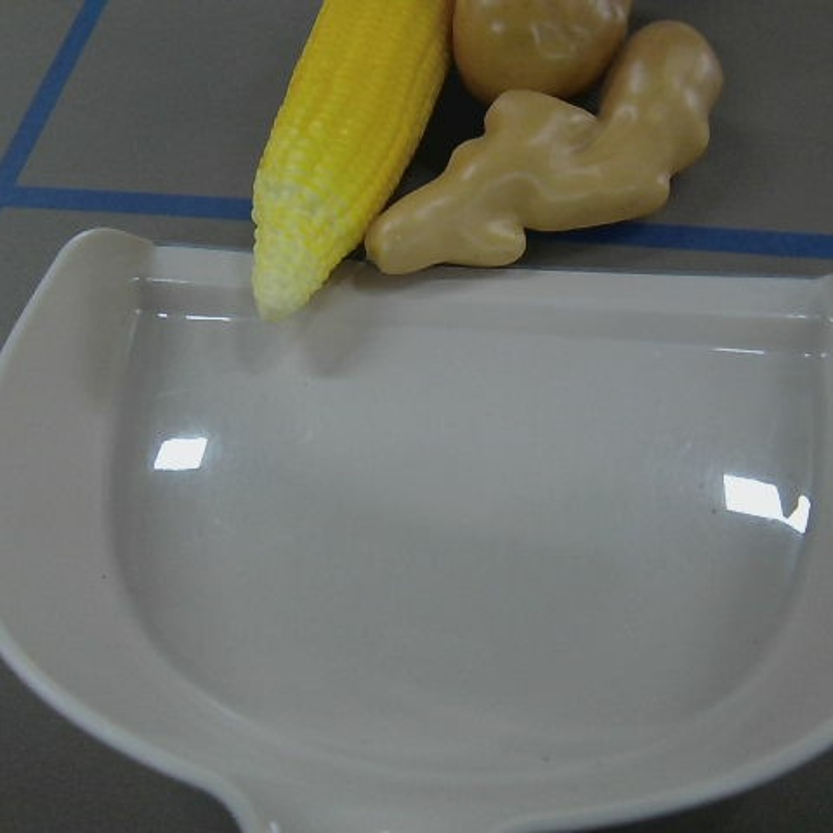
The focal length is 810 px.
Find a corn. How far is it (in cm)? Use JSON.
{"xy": [372, 68], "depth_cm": 24.8}
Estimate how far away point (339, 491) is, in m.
0.227
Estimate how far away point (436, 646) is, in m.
0.204
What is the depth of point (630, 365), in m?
0.239
